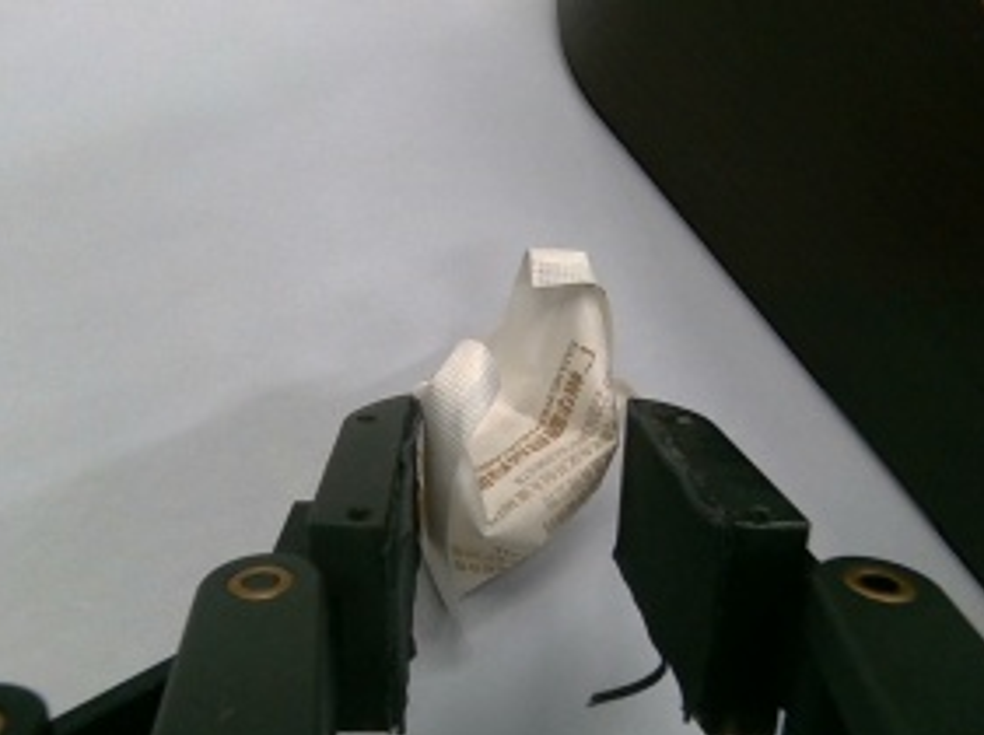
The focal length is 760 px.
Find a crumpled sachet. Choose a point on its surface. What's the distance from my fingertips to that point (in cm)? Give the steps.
Where the fingertips would meet: pixel (520, 470), depth ≈ 11.4 cm
Crumpled sachet: pixel (520, 428), depth ≈ 9.7 cm
Ahead = object depth − fingertip depth = 9.7 − 11.4 = -1.7 cm
Right of the fingertips ≈ -0.1 cm
Down from the fingertips ≈ -0.6 cm
Straight-line distance = √(ahead² + right² + down²) = √((-1.7)² + (-0.1)² + (-0.6)²) = 1.8 cm
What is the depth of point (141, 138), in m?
0.134
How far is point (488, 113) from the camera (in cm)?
14.7
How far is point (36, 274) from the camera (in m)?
0.123
